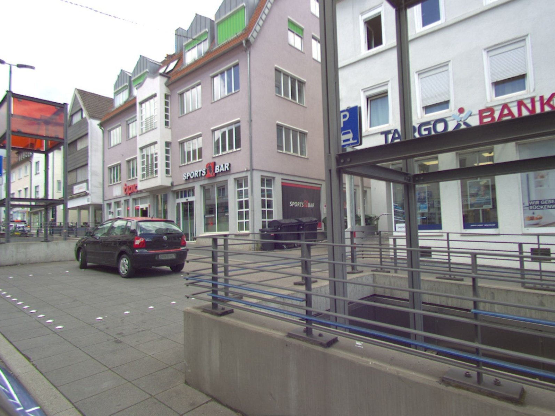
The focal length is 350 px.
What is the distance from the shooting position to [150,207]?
928 inches

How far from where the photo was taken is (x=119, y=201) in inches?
1055

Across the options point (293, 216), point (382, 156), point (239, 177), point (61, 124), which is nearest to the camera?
point (382, 156)

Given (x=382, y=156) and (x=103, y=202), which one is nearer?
(x=382, y=156)

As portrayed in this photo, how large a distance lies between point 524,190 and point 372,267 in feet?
15.5

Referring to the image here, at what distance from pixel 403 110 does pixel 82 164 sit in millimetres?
34735

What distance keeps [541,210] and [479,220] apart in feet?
4.98

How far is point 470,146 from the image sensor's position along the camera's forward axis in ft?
34.1

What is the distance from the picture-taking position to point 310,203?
20462 mm

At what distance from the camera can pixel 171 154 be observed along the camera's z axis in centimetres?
2186

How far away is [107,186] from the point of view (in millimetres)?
28212

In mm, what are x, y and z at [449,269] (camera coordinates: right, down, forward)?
(5040, 1765, 10104)

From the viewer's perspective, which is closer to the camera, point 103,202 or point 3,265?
point 3,265

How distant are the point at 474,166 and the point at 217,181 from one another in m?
16.0

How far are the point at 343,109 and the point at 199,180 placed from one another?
17599 millimetres

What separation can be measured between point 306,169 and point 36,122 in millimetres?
12966

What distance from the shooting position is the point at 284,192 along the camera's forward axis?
18692 millimetres

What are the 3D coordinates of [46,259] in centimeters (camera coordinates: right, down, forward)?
(-747, 162, 1122)

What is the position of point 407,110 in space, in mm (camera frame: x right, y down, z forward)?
(1581, -1153, 4208)

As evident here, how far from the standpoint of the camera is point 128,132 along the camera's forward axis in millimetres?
26481

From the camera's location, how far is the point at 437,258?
473 centimetres

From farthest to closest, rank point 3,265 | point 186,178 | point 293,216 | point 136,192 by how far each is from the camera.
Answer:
point 136,192
point 186,178
point 293,216
point 3,265

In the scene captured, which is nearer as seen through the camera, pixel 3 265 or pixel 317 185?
pixel 3 265
